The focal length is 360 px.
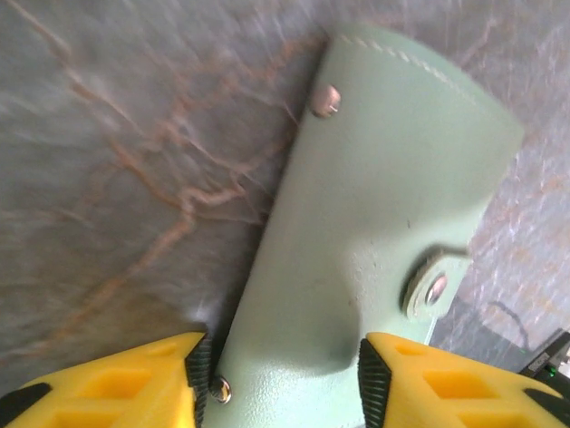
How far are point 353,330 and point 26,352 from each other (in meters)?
0.073

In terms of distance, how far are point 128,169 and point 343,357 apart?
0.073 meters

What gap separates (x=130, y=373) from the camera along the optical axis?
0.228ft

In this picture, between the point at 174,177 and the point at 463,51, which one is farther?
the point at 463,51

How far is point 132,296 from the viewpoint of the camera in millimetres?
74

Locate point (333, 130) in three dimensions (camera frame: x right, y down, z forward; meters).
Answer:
(0.010, -0.017, 0.074)

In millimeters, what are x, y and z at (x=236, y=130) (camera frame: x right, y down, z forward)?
(-10, -17, 74)

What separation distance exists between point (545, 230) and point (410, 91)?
215 millimetres

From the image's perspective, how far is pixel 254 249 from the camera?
0.089 m

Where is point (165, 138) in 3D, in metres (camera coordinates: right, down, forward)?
(-0.022, -0.014, 0.066)

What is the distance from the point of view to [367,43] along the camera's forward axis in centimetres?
7.0

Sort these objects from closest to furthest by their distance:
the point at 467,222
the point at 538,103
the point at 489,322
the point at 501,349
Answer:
1. the point at 467,222
2. the point at 538,103
3. the point at 489,322
4. the point at 501,349

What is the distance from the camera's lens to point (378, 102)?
0.241 feet

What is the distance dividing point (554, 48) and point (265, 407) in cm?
16.7

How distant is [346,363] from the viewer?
0.098 metres

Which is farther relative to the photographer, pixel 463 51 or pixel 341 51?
pixel 463 51

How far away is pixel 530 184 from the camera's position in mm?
183

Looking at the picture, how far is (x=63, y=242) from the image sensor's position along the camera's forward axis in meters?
0.062

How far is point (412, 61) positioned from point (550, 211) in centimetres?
20.4

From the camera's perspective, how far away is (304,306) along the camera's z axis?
84mm

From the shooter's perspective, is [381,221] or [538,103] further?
[538,103]

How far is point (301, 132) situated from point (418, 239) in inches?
1.67

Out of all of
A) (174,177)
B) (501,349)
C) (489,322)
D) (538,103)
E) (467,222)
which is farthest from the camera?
(501,349)
